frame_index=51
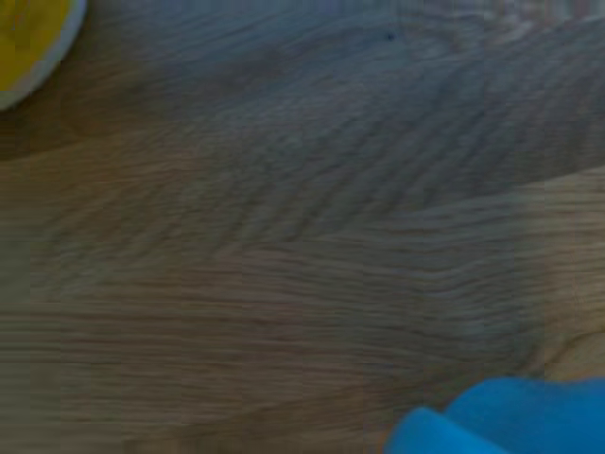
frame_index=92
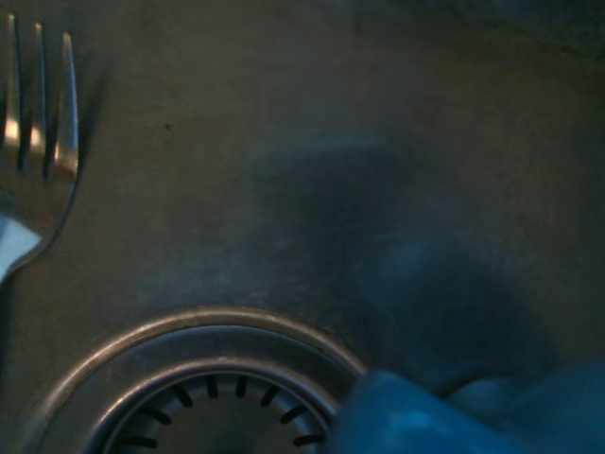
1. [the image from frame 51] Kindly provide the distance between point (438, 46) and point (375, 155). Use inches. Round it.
2 inches
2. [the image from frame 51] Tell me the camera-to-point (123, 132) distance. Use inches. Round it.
8 inches
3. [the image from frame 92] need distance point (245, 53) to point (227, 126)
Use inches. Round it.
1 inch
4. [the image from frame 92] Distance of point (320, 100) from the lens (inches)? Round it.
7 inches
